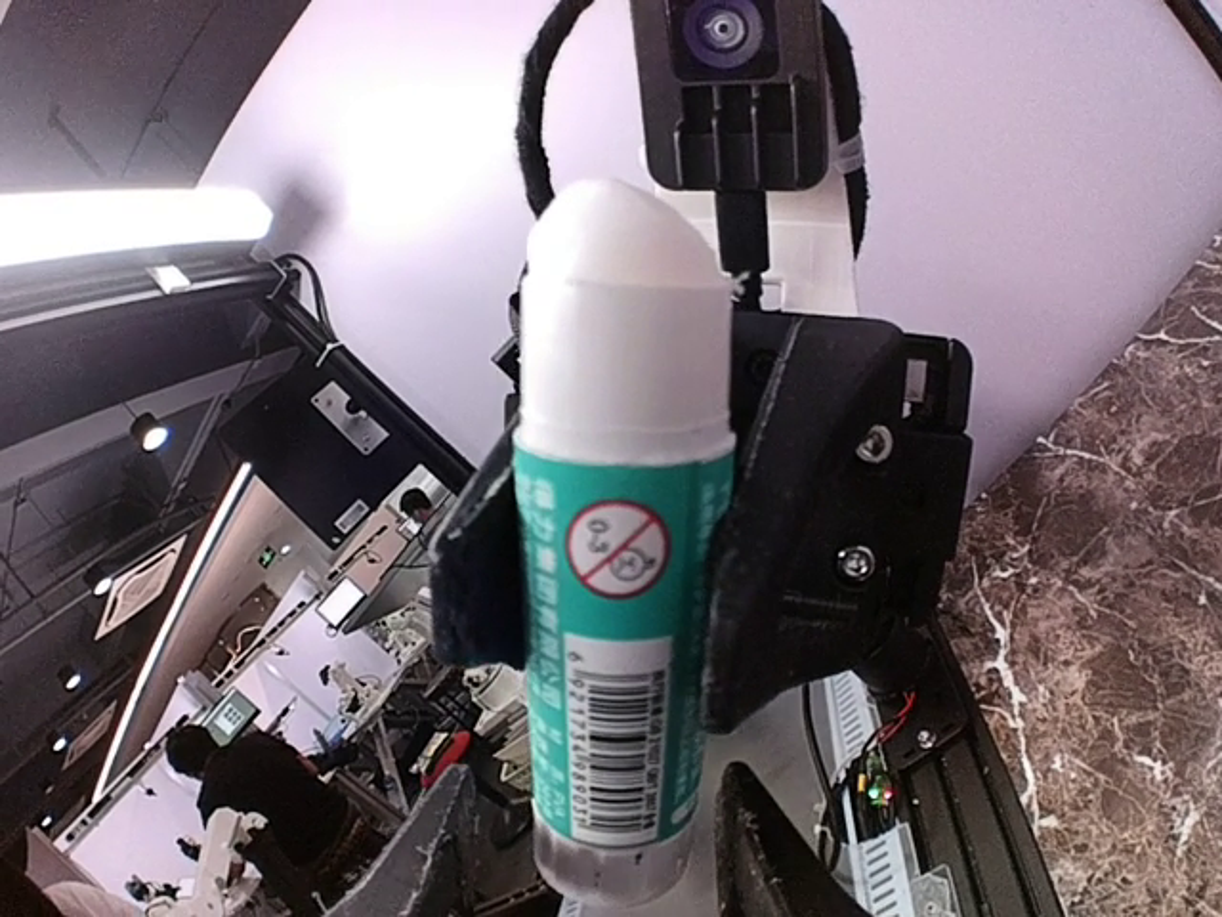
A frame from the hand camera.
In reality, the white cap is 20 millimetres wide.
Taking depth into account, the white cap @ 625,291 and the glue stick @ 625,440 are 13 millimetres apart.
